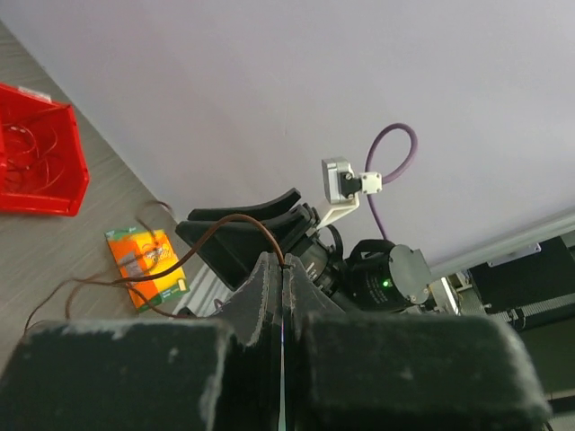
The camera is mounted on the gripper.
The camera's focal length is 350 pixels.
Give me the depth of the orange-green card at (148,265).
58.9 centimeters
Point (467,304): less than 70 centimeters from camera?
No
Distance from the orange-green card at (148,265) to point (82,239)?
11.8 centimeters
Depth reading at point (183,133)?
73.0 centimeters
I want to know how far point (82,239) is from the camera.
58.2 centimeters
Checking: how far is point (490,164) from my camera right now?
65.2 centimeters
Which object has the greater depth, point (454,90) or point (18,300)?
Point (454,90)
